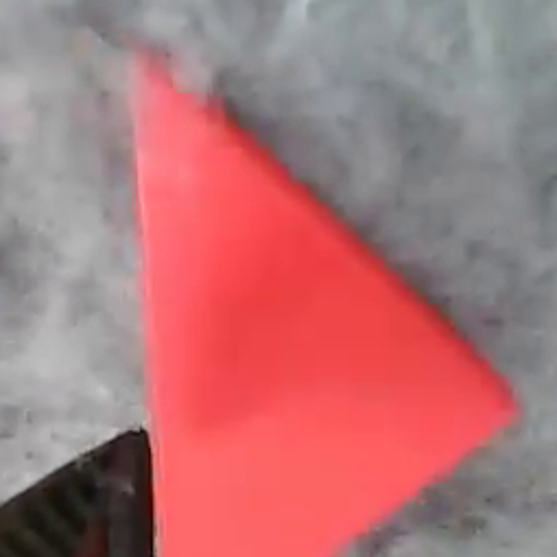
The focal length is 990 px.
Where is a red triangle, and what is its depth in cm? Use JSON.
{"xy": [313, 394], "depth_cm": 12.9}
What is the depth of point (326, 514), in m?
0.14
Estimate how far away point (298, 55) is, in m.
0.12
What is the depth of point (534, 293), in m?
0.13
